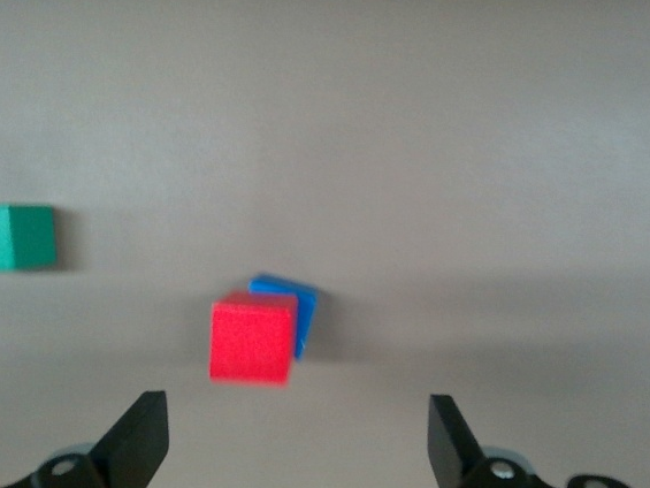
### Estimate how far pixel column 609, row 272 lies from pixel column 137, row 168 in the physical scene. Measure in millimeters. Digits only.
397

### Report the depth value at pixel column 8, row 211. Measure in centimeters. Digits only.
32.6

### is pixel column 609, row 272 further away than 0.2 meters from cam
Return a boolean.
True

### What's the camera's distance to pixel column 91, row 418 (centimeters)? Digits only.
38.3

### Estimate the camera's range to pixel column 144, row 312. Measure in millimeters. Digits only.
375

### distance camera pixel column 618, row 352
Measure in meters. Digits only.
0.364

